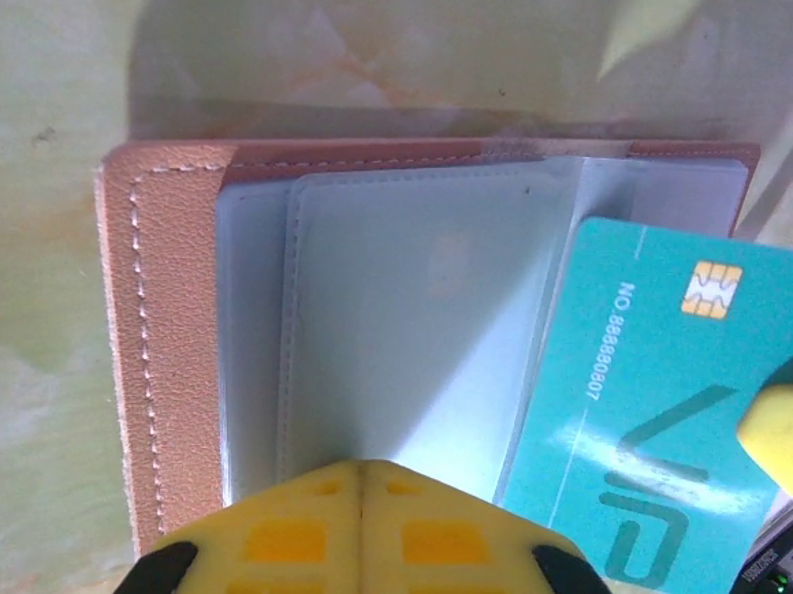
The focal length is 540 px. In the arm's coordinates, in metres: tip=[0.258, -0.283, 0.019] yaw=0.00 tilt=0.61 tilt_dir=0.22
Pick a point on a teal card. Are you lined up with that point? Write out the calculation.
Teal card: pixel (643, 426)
Where the gripper would land if it went straight down: (361, 455)
Gap right in the image ≈ 0.052 m
Gap up in the image ≈ -0.002 m
Image right, in the arm's axes = (cos(yaw), sin(yaw)) = (cos(0.00), sin(0.00)) = (1.000, 0.000)
Image up, in the arm's axes = (-sin(yaw), cos(yaw)) = (0.000, 1.000)
Move = gap right × image right + gap up × image up = 0.052 × (1.000, 0.000) + (-0.002) × (0.000, 1.000) = (0.052, -0.002) m
Target = tip + move = (0.258, -0.283) + (0.052, -0.002) = (0.310, -0.285) m
Length of the move = √(0.052² + (-0.002)²) = 0.052 m
Lined up (within 0.02 m)? 0.052 ≥ 0.02, so no
